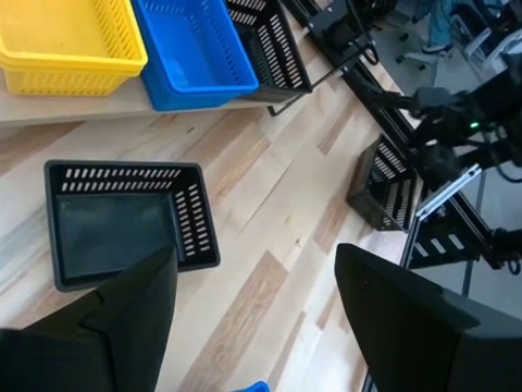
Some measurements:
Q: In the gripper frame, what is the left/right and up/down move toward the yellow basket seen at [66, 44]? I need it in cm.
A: It's 15.8 cm to the left and 8.0 cm up.
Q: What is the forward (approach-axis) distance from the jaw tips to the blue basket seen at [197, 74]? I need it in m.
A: 0.359 m more.
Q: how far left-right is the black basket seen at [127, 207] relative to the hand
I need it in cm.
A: From here, 11.6 cm to the left.
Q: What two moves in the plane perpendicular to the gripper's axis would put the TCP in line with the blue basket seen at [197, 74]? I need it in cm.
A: To line the gripper up with the blue basket seen at [197, 74] in its own frame, it should move 4.4 cm to the left and 5.2 cm up.
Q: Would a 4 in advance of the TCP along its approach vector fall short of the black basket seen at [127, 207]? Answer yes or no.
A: yes
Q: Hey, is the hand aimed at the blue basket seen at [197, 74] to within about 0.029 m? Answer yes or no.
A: no
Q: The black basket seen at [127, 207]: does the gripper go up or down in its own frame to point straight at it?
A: For pointing at the black basket seen at [127, 207], the required vertical shift in the gripper frame is down.
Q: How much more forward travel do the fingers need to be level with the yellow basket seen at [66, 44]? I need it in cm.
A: 25.9 cm.
